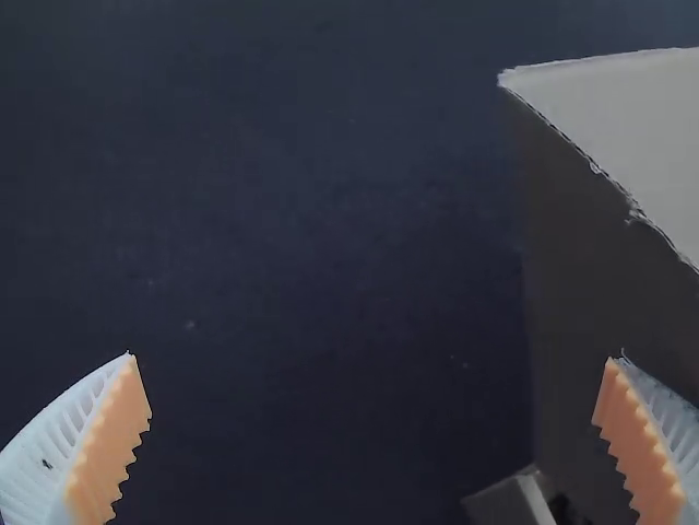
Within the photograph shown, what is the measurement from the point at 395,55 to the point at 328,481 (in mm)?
285

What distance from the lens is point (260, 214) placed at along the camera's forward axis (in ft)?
1.072

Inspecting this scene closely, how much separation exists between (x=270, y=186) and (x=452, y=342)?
5.29 inches

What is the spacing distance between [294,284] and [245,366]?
2.00 inches

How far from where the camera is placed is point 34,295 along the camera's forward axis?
290mm

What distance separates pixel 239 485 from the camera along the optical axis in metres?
0.259

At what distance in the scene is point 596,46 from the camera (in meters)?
0.434

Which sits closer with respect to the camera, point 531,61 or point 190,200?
point 190,200

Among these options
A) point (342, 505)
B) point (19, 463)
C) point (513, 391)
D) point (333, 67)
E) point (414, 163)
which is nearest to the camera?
point (19, 463)

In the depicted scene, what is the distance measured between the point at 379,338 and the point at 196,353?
93 mm

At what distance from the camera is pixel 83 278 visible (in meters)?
0.298

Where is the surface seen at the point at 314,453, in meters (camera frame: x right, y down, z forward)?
(-0.029, 0.084, 0.270)

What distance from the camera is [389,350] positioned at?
0.977 feet

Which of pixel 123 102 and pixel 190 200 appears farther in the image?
pixel 123 102

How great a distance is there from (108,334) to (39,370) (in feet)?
0.156

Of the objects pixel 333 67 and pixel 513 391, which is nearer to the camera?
pixel 513 391

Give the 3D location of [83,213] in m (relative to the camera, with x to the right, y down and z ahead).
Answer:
(-0.174, -0.035, 0.317)

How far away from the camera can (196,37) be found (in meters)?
0.393

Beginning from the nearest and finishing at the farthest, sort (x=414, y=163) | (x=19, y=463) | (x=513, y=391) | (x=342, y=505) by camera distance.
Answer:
(x=19, y=463), (x=342, y=505), (x=513, y=391), (x=414, y=163)

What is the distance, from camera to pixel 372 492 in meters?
0.264

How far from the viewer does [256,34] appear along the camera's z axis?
0.397m

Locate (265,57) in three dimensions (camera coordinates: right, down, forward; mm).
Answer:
(-76, -149, 387)

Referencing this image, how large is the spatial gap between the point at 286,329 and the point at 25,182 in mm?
205
